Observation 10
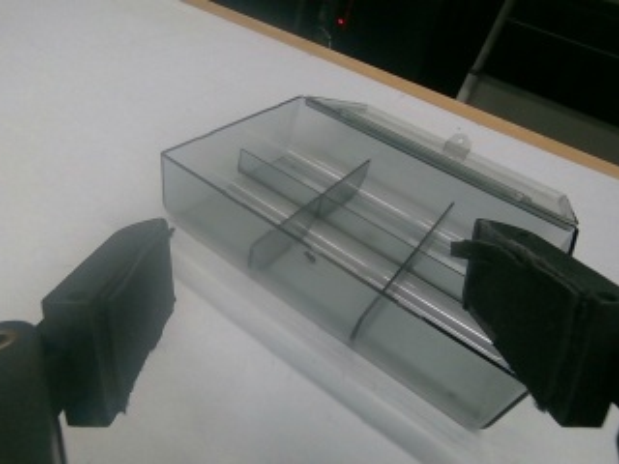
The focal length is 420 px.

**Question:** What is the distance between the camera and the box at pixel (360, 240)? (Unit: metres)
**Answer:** about 0.245 meters

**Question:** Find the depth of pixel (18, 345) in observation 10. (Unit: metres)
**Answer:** about 0.058 meters

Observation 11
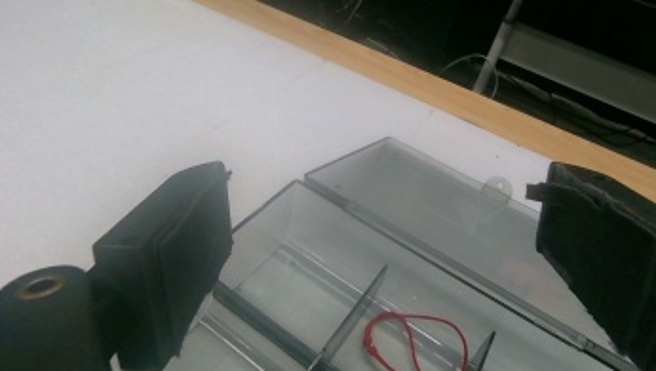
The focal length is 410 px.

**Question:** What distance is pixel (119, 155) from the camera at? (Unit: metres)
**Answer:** about 0.276 meters

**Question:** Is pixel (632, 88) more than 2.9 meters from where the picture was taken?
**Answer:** no

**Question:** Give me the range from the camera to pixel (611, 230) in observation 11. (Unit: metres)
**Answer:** about 0.074 meters

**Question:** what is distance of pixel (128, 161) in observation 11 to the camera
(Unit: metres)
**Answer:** about 0.273 meters

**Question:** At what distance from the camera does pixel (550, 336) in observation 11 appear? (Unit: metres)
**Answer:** about 0.177 meters

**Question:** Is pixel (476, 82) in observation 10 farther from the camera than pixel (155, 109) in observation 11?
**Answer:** yes

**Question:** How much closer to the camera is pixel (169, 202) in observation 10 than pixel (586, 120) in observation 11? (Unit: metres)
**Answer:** 1.381 meters

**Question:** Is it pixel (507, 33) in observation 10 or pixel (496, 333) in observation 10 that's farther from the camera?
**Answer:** pixel (507, 33) in observation 10

